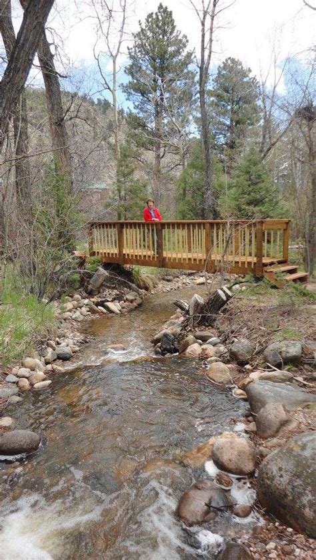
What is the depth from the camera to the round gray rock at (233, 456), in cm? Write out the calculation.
Opposite edges: (211, 456), (256, 456)
Physical span parallel to the image plane ≈ 32.7 cm
Span in pixels = 256 - 211 = 45 px
Focal length ≈ 350 px
Depth = focal length · physical span / span in pixels = 350 · 32.7 / 45 = 254.3 cm
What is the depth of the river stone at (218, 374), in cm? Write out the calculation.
Opposite edges: (206, 374), (230, 374)
Physical span parallel to the image plane ≈ 29.6 cm
Span in pixels = 230 - 206 = 24 px
Depth = focal length · physical span / span in pixels = 350 · 29.6 / 24 = 431.7 cm
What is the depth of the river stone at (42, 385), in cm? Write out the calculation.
Opposite edges: (32, 388), (51, 382)
Physical span parallel to the image plane ≈ 23.1 cm
Span in pixels = √((51 - 32)² + (388 - 382)²) = 20 px
Depth = focal length · physical span / span in pixels = 350 · 23.1 / 20 = 404.3 cm
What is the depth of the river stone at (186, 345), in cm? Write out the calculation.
Opposite edges: (178, 351), (195, 338)
Physical span parallel to the image plane ≈ 31.9 cm
Span in pixels = √((195 - 178)² + (351 - 338)²) = 21 px
Depth = focal length · physical span / span in pixels = 350 · 31.9 / 21 = 531.7 cm
